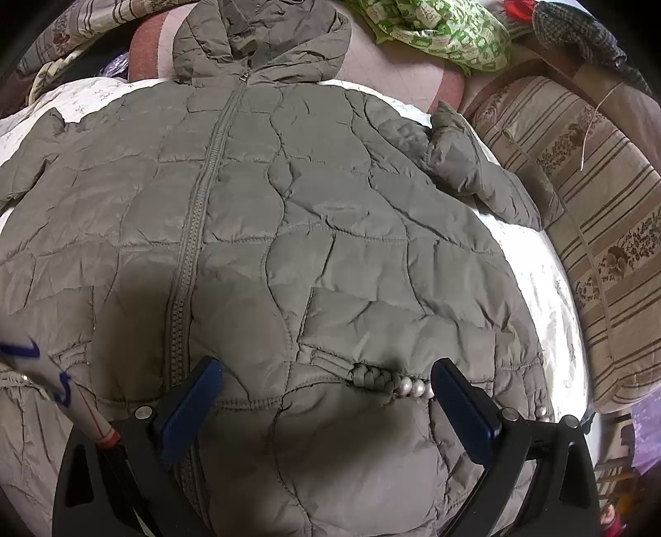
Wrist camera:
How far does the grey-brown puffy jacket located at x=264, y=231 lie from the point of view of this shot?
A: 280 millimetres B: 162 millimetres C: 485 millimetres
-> B: 162 millimetres
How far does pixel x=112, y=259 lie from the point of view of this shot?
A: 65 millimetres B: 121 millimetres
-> B: 121 millimetres
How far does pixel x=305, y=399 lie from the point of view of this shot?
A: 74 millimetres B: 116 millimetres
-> B: 116 millimetres
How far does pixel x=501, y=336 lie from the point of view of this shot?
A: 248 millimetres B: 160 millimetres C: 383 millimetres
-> B: 160 millimetres
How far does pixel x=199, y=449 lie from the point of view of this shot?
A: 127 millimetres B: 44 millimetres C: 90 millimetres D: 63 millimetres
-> C: 90 millimetres
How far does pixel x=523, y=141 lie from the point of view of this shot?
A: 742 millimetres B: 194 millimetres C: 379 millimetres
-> C: 379 millimetres
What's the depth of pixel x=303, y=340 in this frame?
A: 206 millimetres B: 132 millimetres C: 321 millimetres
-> B: 132 millimetres
